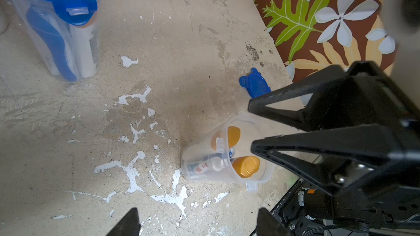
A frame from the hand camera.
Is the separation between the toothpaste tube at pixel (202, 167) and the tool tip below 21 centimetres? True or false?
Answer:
true
